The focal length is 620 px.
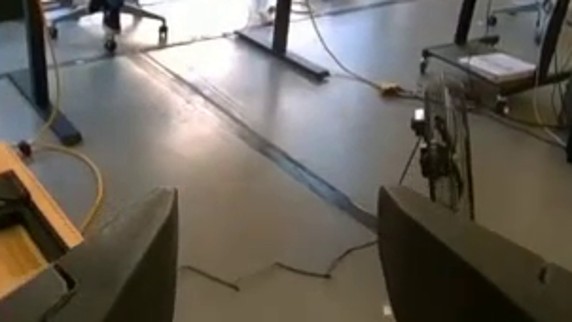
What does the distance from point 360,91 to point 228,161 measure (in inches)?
40.41

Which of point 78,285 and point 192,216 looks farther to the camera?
point 192,216

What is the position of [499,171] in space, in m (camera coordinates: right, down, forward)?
(0.864, 0.035, 2.617)

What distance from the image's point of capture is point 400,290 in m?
0.098

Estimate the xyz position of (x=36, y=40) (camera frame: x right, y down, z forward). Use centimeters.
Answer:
(-105.1, -50.5, 246.2)

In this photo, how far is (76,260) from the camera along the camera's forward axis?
2.93 inches

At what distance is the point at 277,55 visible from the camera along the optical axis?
347.5 centimetres

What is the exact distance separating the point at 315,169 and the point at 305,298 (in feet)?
2.442

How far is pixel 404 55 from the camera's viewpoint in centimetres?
370.1

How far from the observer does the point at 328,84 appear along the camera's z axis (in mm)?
3254

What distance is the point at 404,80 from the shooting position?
10.970ft

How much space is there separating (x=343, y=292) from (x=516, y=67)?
181.5 centimetres

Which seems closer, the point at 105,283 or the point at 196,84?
the point at 105,283

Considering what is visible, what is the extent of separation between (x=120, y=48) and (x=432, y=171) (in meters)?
2.130

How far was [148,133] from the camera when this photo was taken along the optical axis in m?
2.584

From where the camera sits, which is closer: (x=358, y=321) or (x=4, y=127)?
(x=358, y=321)

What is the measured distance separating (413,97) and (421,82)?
20.3 centimetres

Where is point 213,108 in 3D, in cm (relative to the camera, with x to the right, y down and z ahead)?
(-34.6, -24.7, 284.7)

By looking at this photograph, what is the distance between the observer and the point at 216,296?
1.801 m

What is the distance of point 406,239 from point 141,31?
3.748m

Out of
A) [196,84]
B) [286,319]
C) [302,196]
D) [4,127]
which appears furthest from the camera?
[196,84]

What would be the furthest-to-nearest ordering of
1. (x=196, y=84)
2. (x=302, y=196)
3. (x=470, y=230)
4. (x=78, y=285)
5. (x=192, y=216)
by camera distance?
(x=196, y=84) > (x=302, y=196) > (x=192, y=216) > (x=470, y=230) > (x=78, y=285)

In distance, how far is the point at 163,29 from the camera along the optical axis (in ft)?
11.638
